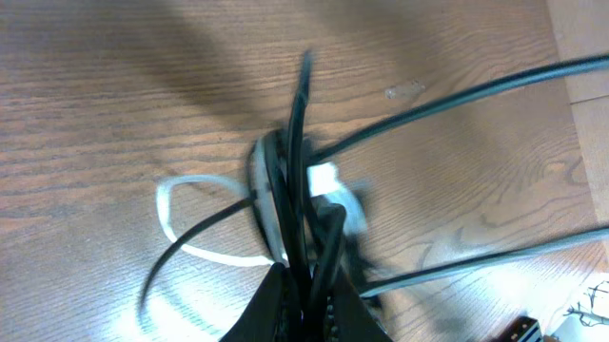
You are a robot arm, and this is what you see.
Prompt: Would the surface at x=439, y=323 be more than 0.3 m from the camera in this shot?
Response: yes

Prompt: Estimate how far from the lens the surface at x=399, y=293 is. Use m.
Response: 0.412 m or so.

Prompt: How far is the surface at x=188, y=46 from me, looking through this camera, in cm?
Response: The depth is 30.7 cm.

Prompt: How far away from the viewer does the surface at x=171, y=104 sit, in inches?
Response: It's about 11.7 in away.

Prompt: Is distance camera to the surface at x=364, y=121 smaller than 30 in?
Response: yes

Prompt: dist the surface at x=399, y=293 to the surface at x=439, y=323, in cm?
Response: My estimate is 9.3 cm.

